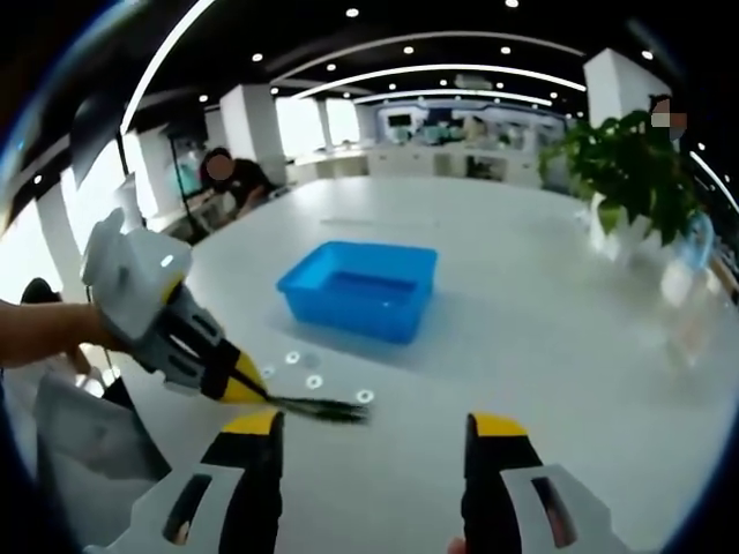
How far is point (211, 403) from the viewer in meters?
0.207

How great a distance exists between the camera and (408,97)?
4.206 metres

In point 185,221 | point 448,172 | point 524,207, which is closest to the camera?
point 524,207

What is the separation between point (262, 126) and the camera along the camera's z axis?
2782 millimetres

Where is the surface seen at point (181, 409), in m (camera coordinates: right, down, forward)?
(-0.223, 0.135, 0.198)

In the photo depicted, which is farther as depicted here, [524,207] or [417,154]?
[417,154]

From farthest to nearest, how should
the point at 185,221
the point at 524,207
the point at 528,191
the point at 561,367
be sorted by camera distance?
the point at 185,221, the point at 528,191, the point at 524,207, the point at 561,367

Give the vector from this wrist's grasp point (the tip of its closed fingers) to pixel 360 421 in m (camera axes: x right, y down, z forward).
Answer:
(-0.014, 0.048, 0.065)

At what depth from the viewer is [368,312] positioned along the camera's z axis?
9.68 inches

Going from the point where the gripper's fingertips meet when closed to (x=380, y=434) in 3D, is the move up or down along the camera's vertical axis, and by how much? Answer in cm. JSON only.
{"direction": "down", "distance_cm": 5.4}

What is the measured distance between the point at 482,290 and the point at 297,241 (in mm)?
390

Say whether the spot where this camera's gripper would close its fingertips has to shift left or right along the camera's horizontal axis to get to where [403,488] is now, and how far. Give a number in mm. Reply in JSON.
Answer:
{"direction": "right", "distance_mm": 19}

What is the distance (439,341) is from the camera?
25.3cm

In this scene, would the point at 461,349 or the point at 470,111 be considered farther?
the point at 470,111

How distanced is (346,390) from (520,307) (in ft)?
0.765

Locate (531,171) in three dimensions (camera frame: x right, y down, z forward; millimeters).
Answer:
(1498, -1154, 1733)

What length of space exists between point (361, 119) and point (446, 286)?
6281 mm

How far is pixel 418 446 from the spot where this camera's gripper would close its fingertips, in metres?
0.079

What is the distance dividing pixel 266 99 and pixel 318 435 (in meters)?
4.229

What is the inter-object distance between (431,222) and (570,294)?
1.087ft

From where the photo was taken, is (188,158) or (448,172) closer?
(188,158)

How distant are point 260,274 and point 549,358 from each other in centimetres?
46.2

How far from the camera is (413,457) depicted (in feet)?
0.519

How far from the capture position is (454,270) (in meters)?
0.356

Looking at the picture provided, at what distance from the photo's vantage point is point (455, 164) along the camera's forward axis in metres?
3.302

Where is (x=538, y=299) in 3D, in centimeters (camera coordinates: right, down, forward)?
(22.7, 0.8, 28.0)

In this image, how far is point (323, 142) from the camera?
15.346 ft
